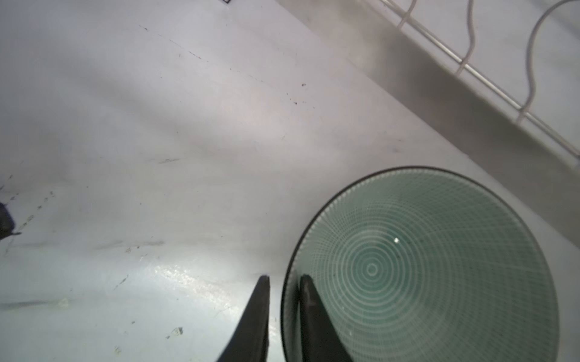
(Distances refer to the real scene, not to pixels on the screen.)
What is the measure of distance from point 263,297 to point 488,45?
0.22 meters

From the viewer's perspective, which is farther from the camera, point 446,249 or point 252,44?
point 252,44

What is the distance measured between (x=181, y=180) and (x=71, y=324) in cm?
11.2

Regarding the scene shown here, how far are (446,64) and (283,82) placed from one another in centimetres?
11.9

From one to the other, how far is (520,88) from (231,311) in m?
0.25

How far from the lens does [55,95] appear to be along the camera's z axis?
0.457ft

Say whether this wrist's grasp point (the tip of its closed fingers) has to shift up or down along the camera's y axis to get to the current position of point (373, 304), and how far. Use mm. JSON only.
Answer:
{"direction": "down", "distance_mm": 25}

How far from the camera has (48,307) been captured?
132 mm

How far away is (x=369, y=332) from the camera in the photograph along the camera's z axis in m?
0.12

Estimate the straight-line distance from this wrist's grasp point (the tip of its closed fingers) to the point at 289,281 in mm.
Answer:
11

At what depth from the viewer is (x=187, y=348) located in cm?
13.3

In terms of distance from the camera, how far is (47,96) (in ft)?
0.46

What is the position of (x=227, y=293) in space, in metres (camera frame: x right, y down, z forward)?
(-0.037, 0.077, 0.136)

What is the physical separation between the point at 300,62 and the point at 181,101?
8.7 cm

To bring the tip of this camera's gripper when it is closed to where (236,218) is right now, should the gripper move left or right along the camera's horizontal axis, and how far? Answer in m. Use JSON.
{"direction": "left", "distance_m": 0.031}

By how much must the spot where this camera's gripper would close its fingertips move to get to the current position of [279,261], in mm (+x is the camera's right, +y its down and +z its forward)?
(-1, 7, 43)

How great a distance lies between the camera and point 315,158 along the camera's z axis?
141 millimetres

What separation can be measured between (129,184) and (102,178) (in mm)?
18

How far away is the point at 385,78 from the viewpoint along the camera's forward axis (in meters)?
0.14

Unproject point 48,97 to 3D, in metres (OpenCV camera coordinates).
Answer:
(-0.161, -0.048, 0.139)

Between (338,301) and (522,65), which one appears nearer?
(338,301)

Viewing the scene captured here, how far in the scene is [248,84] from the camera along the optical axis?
0.14 m

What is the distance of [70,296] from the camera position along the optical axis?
5.23 inches

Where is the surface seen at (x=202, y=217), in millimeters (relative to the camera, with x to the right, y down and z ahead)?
(-54, 30, 138)
